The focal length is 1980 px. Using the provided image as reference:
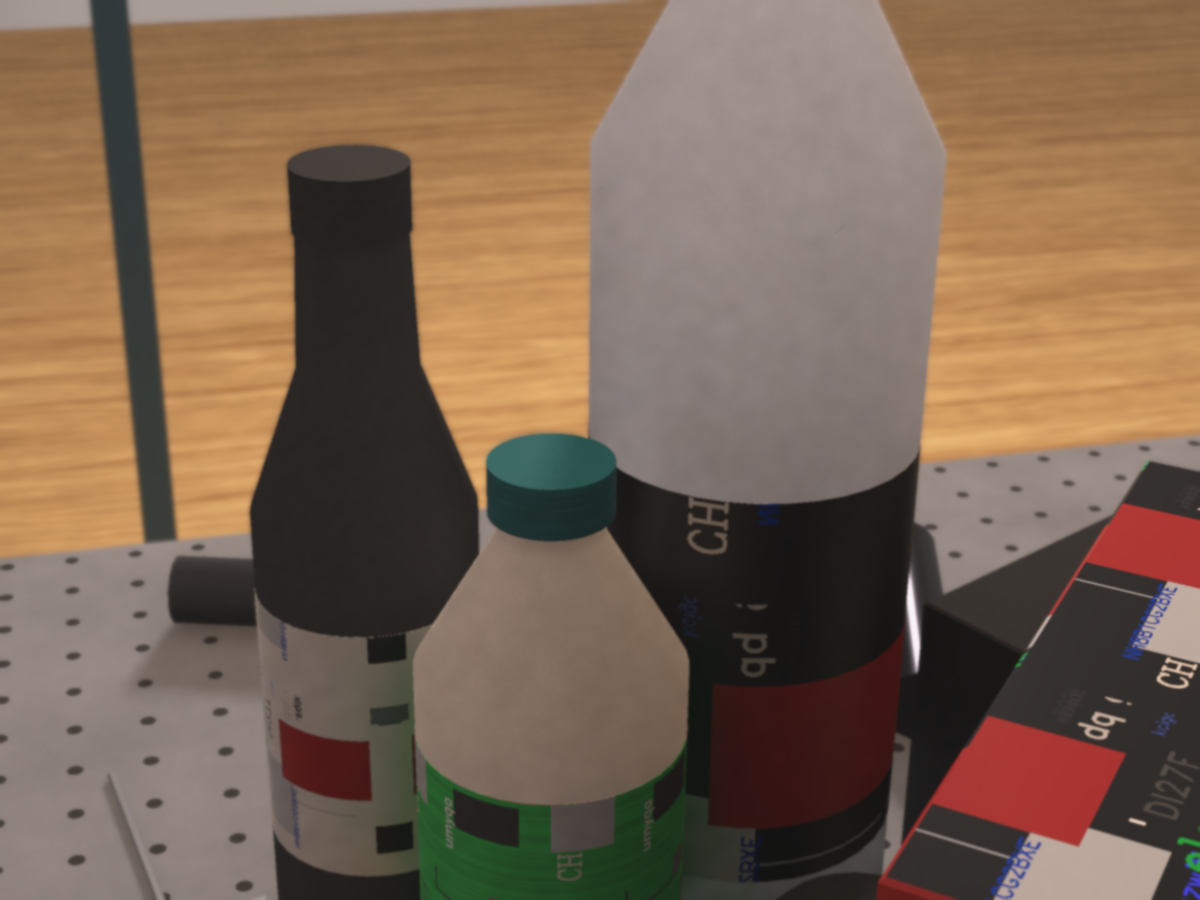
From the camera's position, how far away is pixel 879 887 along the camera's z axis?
0.912ft

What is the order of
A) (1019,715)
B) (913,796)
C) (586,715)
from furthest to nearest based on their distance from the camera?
(913,796), (586,715), (1019,715)

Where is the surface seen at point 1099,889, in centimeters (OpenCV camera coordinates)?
(7.0, 6.1, 27.6)

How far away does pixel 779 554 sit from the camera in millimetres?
491

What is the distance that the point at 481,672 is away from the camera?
1.481 ft

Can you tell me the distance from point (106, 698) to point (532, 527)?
0.296 m

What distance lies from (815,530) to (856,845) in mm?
106

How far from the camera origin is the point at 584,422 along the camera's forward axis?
2769 mm

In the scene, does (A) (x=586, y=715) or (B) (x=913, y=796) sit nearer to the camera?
(A) (x=586, y=715)

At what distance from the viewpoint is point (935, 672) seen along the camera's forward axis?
0.580m

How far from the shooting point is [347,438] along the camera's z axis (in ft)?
1.606

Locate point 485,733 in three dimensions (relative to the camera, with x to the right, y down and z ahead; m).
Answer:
(-0.026, 0.064, 0.449)

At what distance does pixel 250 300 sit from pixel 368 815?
2719 millimetres

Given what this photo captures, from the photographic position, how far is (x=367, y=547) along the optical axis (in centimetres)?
49.3

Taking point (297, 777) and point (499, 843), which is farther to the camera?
point (297, 777)

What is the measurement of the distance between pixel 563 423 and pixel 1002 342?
2.435 feet

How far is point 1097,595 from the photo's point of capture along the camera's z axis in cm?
35.0

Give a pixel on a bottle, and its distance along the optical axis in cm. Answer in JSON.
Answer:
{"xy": [352, 536], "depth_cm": 49.2}
